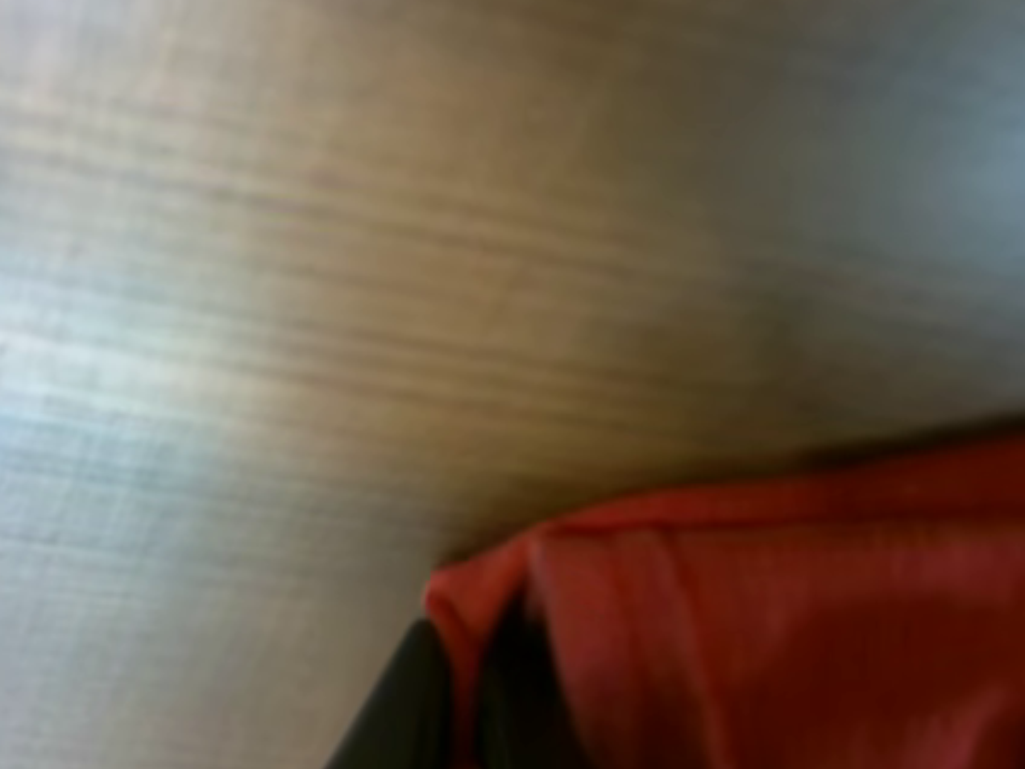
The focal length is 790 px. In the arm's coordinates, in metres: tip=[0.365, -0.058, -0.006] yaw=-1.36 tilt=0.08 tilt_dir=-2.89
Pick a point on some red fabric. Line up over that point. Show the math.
Red fabric: pixel (847, 639)
Going straight down, the gripper lands at: (463, 621)
Offset right in the picture ≈ 0.046 m
Offset up in the picture ≈ 0.004 m
Picture right, in the arm's axes = (cos(yaw), sin(yaw)) = (cos(-1.36), sin(-1.36)) = (0.209, -0.978)
Picture up, in the arm's axes = (-sin(yaw), cos(yaw)) = (0.978, 0.209)
Move = offset right × picture right + offset up × picture up = 0.046 × (0.209, -0.978) + 0.004 × (0.978, 0.209) = (0.014, -0.044) m
Goal = tip + move = (0.365, -0.058) + (0.014, -0.044) = (0.379, -0.102) m
Length of the move = √(0.014² + (-0.044)²) = 0.046 m
Already lined up (within 0.02 m)? 0.046 ≥ 0.02, so no
